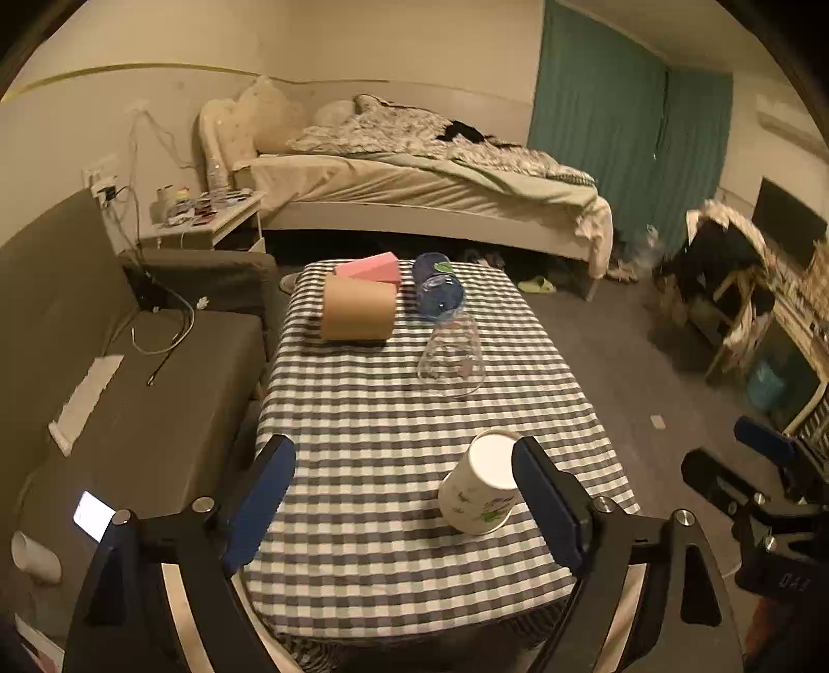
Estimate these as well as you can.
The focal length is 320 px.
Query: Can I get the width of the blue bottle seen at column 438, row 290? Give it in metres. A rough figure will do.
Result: It's about 0.07 metres across.
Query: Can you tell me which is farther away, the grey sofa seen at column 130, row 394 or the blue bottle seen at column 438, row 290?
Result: Farther: the grey sofa
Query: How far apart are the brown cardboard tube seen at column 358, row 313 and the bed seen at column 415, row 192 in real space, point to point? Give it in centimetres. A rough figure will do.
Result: Around 118 centimetres, point to point.
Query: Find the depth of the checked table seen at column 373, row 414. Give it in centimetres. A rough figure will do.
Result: About 34 centimetres from the camera.
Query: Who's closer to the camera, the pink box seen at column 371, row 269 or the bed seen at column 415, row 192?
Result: The pink box is nearer the lens.
